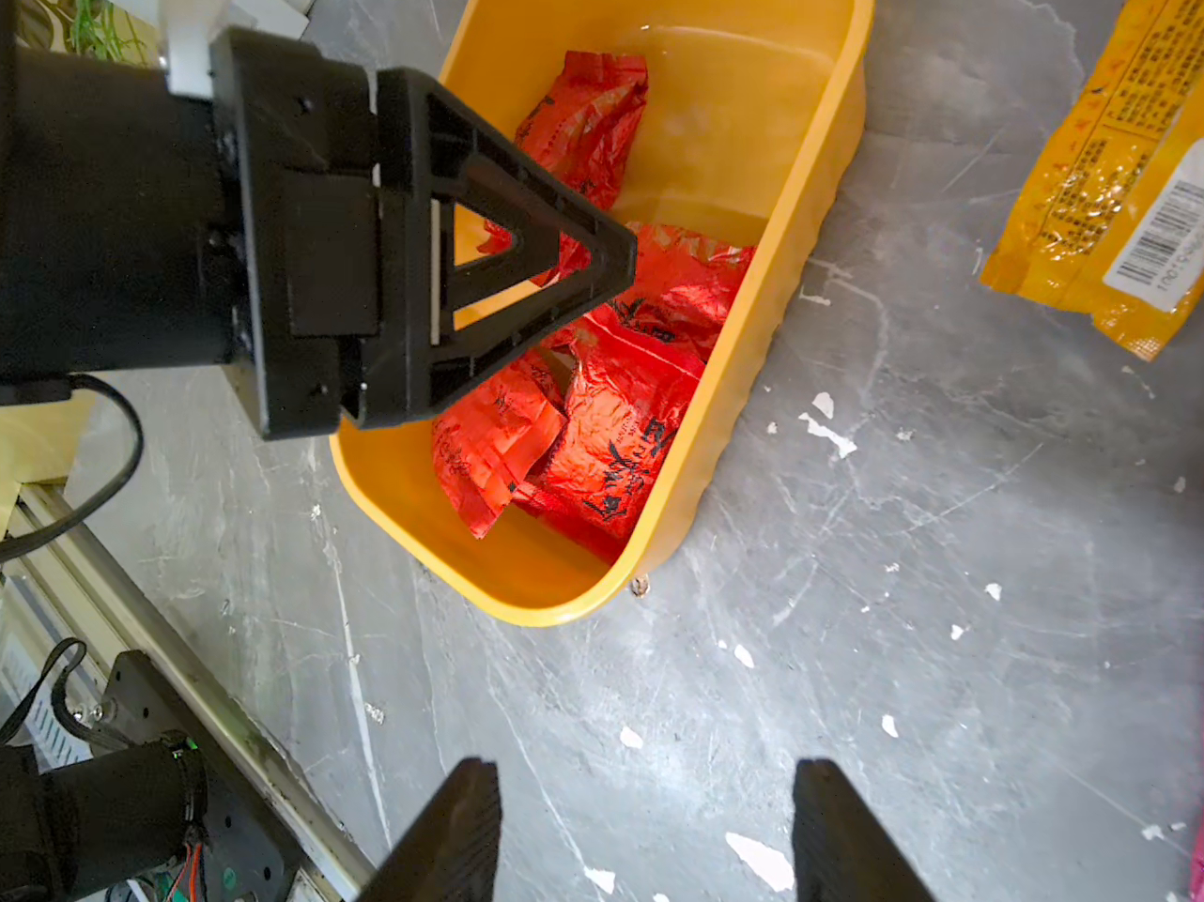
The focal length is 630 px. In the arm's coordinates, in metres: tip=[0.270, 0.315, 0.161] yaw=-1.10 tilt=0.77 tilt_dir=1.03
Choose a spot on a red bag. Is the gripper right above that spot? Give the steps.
Red bag: at (580, 126)
Where the gripper would land: (830, 650)
Gap right in the picture ≈ -0.080 m
Gap up in the picture ≈ 0.191 m
Picture right, in the arm's axes = (cos(yaw), sin(yaw)) = (cos(-1.10), sin(-1.10)) = (0.454, -0.891)
Picture up, in the arm's axes = (-sin(yaw), cos(yaw)) = (0.891, 0.454)
Move = gap right × picture right + gap up × picture up = -0.080 × (0.454, -0.891) + 0.191 × (0.891, 0.454) = (0.134, 0.158) m
Target = tip + move = (0.270, 0.315) + (0.134, 0.158) = (0.404, 0.473) m
Distance to move = √(0.134² + 0.158²) = 0.207 m
Lined up (within 0.02 m)? 0.207 ≥ 0.02, so no
